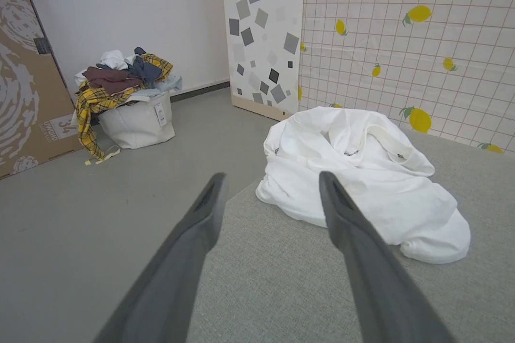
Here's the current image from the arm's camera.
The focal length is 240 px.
Verify: width of the white floor bag @ (137, 124) > 400 millimetres?
Answer: no
How far away from the viewer does the garment @ (367, 153) sit? (in millimetres) Roughly is fine. Say it as you would aloud.
Answer: three hundred forty-six millimetres
how big is the white floor bag @ (137, 124) lengthwise
(in millimetres) Roughly is fine. Say it as you would aloud.
Answer: three hundred twenty-eight millimetres
i need the depth for the white floor bag @ (137, 124)
(in millimetres) Roughly is fine. Say it as you would aloud.
Answer: one thousand one hundred thirty-nine millimetres
Can you estimate how far the garment @ (367, 153) is from the white floor bag @ (137, 124)? (in millimetres) Roughly is fine. Say it as you would aloud.
Answer: one thousand one hundred fifteen millimetres
